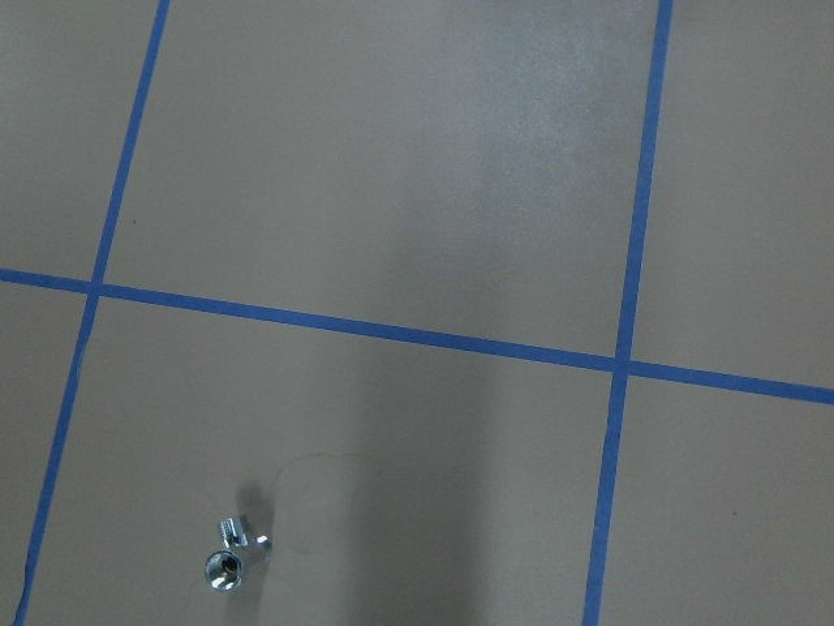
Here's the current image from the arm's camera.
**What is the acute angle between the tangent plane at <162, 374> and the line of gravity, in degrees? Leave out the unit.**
90

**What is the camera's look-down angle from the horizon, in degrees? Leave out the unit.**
79

